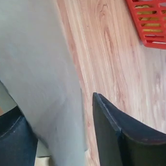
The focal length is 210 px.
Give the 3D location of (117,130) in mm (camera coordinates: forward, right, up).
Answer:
(82, 13, -18)

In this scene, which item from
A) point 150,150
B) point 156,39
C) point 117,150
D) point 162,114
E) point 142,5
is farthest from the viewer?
point 162,114

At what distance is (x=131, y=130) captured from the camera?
8.2cm

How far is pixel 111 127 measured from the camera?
8.8cm

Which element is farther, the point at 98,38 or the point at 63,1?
the point at 98,38

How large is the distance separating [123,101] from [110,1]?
20.0 cm

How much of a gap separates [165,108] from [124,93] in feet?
0.822

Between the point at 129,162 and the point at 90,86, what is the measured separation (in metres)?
0.289

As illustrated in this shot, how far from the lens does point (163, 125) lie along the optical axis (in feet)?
2.059

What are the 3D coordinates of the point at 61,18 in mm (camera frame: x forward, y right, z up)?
(290, -31, 92)

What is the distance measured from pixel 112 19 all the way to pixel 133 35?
8.5 centimetres

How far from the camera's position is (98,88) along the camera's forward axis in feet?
1.218

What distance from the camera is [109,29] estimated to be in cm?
38.1

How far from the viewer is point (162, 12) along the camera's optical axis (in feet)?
1.250

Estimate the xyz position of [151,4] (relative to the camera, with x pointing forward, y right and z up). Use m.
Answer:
(0.384, 0.126, 0.145)

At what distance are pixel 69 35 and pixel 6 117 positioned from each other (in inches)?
9.04

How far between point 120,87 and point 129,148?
0.369m

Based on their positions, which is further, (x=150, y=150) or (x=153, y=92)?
(x=153, y=92)

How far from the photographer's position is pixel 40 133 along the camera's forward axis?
5.51 inches

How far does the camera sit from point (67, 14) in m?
0.297

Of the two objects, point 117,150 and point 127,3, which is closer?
point 117,150

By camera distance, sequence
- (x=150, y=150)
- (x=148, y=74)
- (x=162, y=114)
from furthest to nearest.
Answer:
(x=162, y=114) > (x=148, y=74) > (x=150, y=150)

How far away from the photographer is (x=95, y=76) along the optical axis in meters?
0.362
